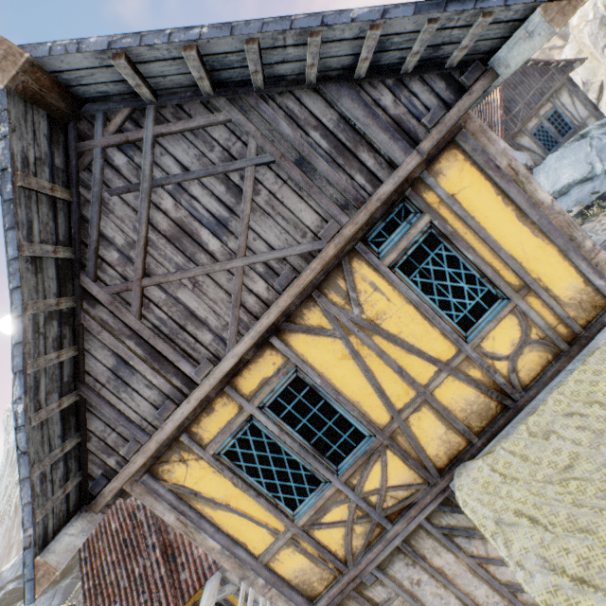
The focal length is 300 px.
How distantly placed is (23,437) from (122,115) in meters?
3.08

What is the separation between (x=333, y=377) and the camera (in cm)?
358

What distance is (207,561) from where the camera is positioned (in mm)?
6875

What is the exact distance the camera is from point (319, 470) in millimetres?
3650

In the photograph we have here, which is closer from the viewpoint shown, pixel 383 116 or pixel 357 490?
pixel 383 116

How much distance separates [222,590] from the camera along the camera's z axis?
6555 millimetres

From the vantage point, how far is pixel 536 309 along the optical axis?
11.7ft

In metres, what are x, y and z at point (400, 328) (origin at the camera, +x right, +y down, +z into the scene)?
(1.13, 0.29, 3.54)

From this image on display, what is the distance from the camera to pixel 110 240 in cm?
310

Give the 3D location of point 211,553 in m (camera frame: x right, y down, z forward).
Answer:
(-1.14, 3.12, 3.77)

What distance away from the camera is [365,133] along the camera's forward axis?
3.05 m

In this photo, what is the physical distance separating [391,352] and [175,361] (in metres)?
2.42

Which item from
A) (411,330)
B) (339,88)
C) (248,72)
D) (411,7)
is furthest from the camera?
(411,330)

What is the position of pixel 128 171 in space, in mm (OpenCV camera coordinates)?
(-1753, -1316, 3041)

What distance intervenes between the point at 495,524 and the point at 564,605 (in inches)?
27.9

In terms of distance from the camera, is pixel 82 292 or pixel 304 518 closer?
pixel 82 292

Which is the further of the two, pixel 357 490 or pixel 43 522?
pixel 357 490

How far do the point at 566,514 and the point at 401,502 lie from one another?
1.74 meters

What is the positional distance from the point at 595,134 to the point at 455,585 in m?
14.5

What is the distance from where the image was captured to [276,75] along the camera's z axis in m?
2.86

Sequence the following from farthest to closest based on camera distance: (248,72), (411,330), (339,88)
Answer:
(411,330) → (339,88) → (248,72)

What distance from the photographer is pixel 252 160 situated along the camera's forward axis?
9.95 feet

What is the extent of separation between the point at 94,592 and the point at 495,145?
12.8m
